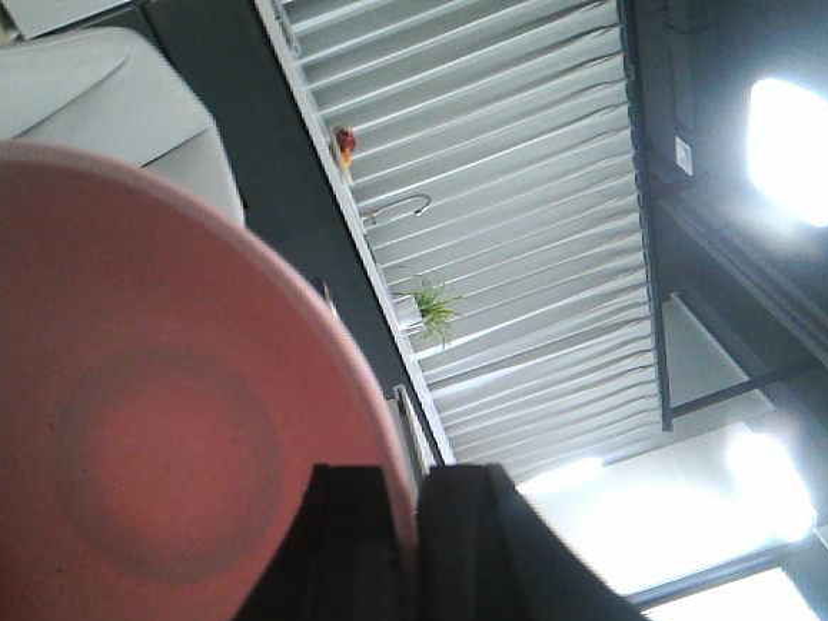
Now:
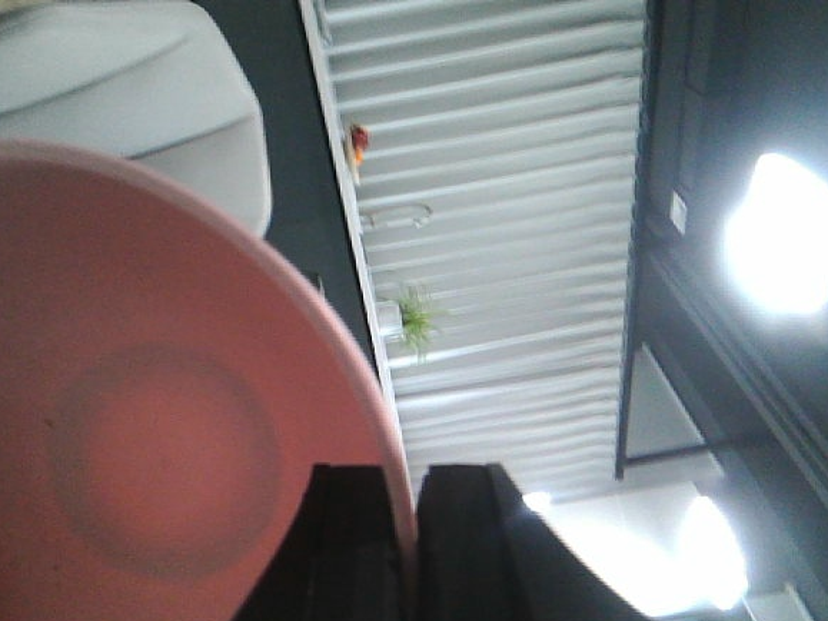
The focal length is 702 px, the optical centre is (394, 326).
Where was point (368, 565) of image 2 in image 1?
on the gripper
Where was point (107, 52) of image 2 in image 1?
[46, 91]
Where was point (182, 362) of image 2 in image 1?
moved
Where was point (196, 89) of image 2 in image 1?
[144, 112]
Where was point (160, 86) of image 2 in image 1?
[108, 116]
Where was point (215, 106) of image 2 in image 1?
[167, 126]
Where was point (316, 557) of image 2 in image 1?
on the gripper
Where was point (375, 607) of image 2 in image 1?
on the gripper
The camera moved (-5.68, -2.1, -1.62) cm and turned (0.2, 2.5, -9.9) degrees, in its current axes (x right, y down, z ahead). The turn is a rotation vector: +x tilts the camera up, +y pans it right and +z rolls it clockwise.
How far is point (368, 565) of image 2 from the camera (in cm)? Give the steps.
Match in image 1: it moves with the camera, so can't triangulate
Depth by eye ≈ 9.1 cm
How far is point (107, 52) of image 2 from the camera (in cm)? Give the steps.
Match in image 1: (46, 91)
Lens distortion: small
Corrected for the turn = (46, 91) rotated by (-0.2, -2.5, 9.9) degrees = (54, 29)
Parallax in x = 54 − 107 = -53 px
Pixels from centre = 54 − 394 = -340 px
Depth = (focal length × move right − pixels from centre × move ahead) ÷ parallax = (702 × (-5.68) − (-340) × (-1.62)) ÷ (-53) = (-3987.36 − 550.8) ÷ (-53) = -4538.16 ÷ (-53) = 85.6 cm
